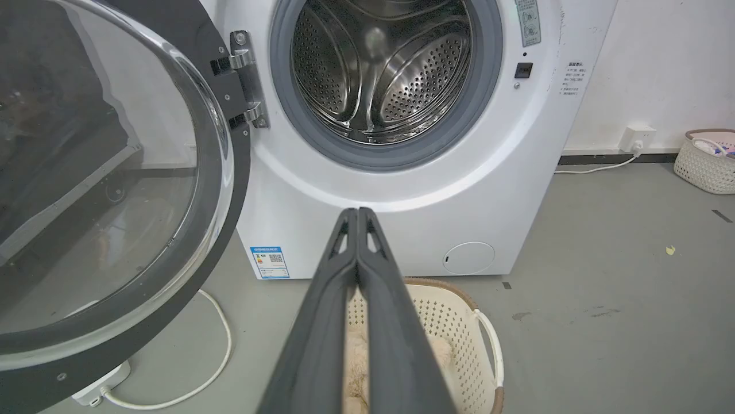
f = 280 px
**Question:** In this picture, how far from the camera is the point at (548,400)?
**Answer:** Roughly 47.7 cm.

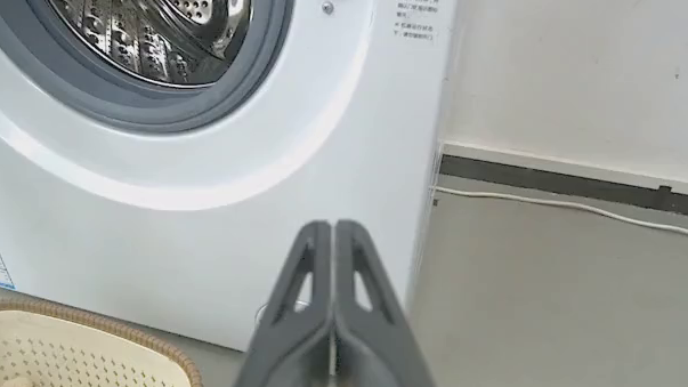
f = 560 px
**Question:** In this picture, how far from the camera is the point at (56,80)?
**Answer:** Roughly 55.5 cm.

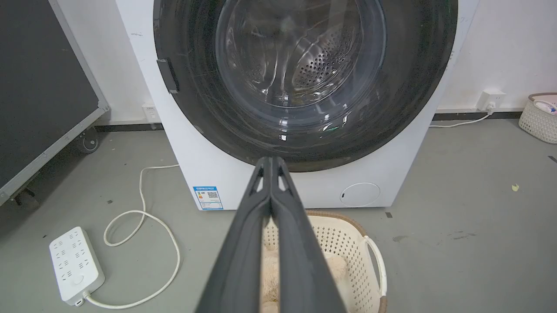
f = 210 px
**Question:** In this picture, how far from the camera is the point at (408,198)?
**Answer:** Roughly 70.8 cm.

